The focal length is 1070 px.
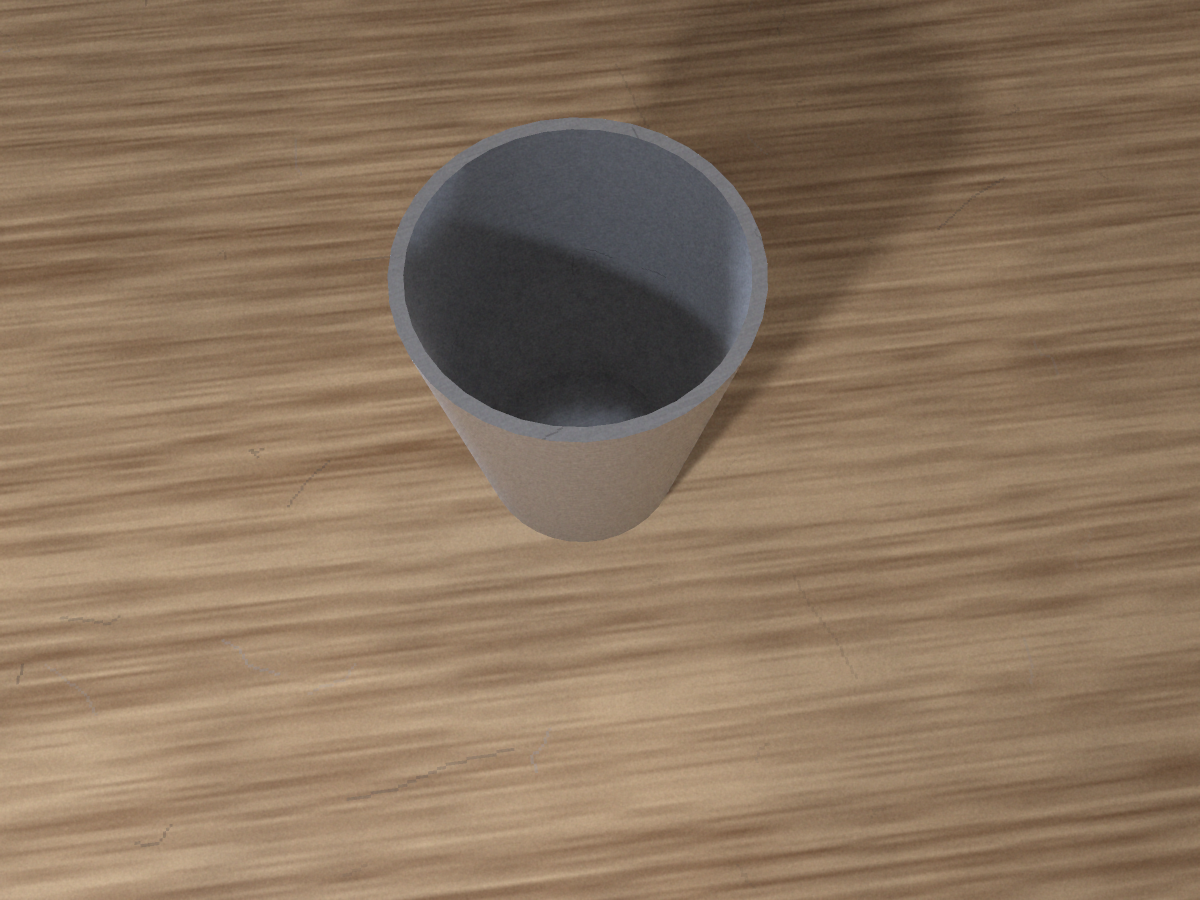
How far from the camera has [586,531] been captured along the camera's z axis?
264mm

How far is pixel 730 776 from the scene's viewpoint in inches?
10.00

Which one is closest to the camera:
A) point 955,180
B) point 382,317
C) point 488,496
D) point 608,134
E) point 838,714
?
point 608,134

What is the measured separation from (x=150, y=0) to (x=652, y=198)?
21.9 cm

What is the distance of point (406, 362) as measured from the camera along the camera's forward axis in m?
0.30

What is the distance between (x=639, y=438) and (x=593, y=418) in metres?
0.09

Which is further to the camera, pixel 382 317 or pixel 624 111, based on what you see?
pixel 624 111

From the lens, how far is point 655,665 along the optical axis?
26.4 cm

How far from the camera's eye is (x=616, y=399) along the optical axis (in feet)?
0.95

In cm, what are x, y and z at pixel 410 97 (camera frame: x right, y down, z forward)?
(-5.9, -11.0, 33.4)

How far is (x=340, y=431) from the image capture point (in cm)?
28.9

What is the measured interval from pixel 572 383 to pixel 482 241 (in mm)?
65

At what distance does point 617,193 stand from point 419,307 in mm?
52

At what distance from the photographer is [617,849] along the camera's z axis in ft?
0.81

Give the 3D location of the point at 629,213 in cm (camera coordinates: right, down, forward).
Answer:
(0.7, -5.2, 23.6)

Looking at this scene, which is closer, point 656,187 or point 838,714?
point 656,187

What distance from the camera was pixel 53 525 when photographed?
0.28m

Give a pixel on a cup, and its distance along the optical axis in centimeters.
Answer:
(578, 313), 27.1 centimeters
